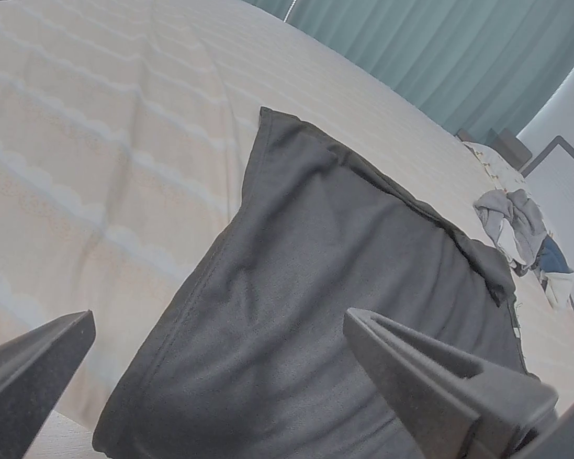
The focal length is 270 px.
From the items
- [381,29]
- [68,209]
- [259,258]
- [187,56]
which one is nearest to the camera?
[68,209]

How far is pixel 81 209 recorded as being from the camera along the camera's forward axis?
15.1cm

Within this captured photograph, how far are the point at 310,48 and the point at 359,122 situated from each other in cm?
52.4

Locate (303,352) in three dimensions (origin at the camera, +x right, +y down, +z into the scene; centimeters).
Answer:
(1.4, 8.5, 18.8)

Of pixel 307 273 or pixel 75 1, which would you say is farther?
pixel 75 1

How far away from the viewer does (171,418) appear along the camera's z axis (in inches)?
4.93

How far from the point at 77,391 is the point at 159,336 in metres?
0.059

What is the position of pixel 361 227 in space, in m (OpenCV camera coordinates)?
(0.083, -0.001, 0.310)

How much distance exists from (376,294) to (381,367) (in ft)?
0.638

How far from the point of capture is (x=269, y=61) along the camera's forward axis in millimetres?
527

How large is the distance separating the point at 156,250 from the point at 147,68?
0.844 feet

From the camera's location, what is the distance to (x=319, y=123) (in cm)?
44.4

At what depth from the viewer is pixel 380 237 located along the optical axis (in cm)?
32.2

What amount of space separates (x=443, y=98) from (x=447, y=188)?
1.258m

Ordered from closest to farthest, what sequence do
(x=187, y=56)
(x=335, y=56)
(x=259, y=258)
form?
1. (x=259, y=258)
2. (x=187, y=56)
3. (x=335, y=56)

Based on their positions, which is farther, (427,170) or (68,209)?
(427,170)

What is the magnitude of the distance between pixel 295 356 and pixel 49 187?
210 millimetres

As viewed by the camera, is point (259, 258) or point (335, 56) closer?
point (259, 258)

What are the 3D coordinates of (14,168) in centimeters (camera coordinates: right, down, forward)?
(-19.3, -3.8, 12.9)

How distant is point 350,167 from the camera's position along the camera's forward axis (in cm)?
38.0

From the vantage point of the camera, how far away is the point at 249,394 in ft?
0.507

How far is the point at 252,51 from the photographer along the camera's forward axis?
51.9cm

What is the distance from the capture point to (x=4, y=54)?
153 mm
